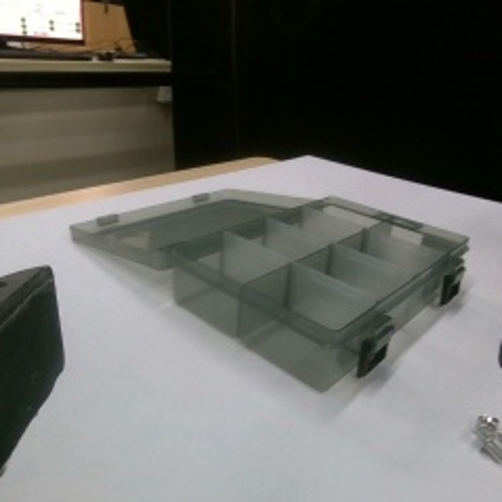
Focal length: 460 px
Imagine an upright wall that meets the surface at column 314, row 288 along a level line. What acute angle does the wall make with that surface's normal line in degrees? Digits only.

88

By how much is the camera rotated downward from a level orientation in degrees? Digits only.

25

